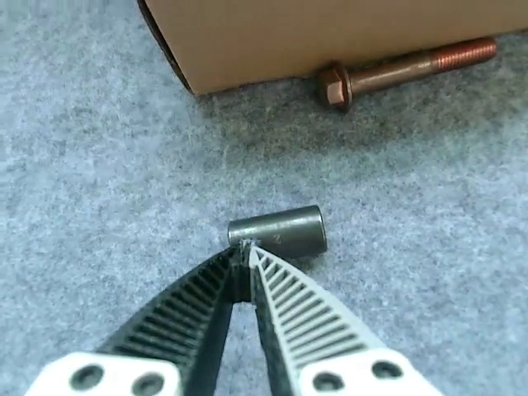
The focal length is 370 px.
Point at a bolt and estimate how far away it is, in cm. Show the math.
Pixel: (408, 65)
Endpoints: (320, 90), (477, 63)
Size in pixels = sqrt((477 - 320)^2 + (90 - 63)^2) = 159 px
Physical size: about 6.7 cm
Distance from the camera = focal length * physical size / size in pixels = 370 * 6.7 / 159 = 15.6 cm
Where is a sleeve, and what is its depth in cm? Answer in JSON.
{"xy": [278, 232], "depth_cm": 13.1}
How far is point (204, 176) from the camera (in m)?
0.155
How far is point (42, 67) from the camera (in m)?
0.180
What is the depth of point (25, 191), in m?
0.162
